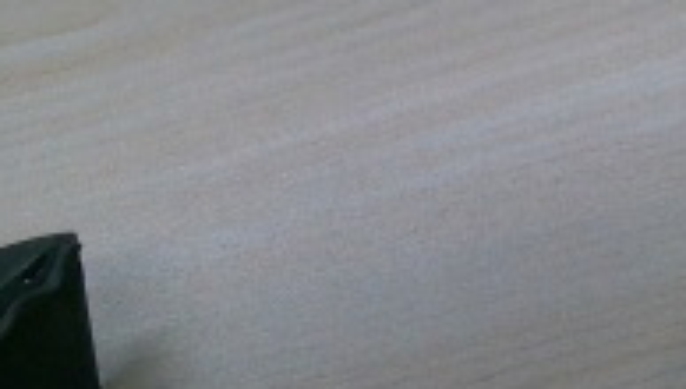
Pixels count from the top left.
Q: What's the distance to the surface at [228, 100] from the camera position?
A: 0.121 meters
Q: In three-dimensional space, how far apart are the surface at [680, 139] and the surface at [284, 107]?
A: 0.060 meters
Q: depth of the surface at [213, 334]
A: 0.103 meters
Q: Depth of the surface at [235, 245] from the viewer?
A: 0.109 meters
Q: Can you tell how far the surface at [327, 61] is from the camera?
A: 0.123 meters
